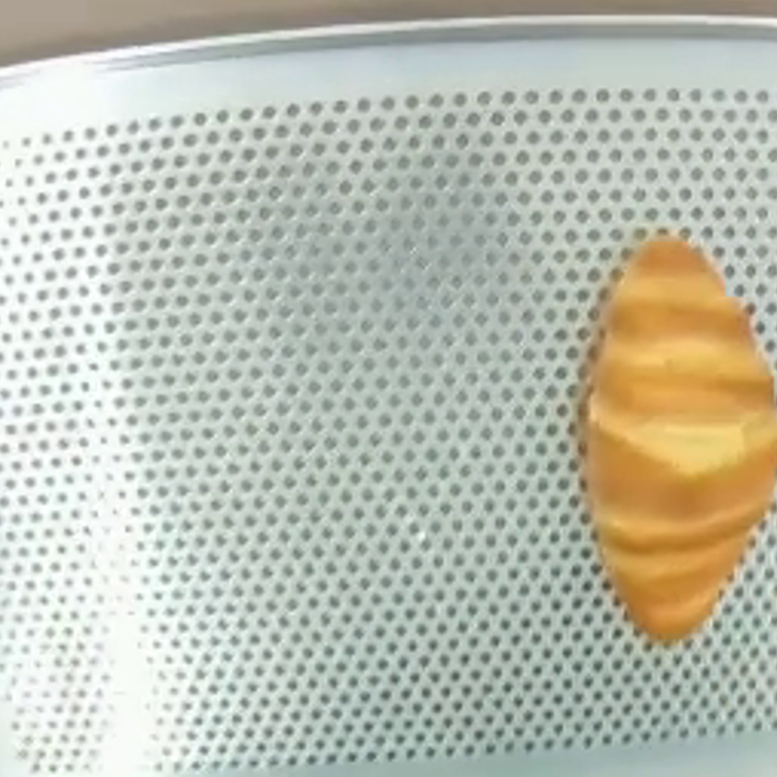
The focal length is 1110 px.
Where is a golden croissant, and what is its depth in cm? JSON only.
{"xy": [680, 423], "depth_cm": 35.5}
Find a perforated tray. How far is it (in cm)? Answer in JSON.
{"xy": [224, 319], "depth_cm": 38.1}
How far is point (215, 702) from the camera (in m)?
0.435
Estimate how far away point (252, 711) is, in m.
0.437
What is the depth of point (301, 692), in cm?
43.5
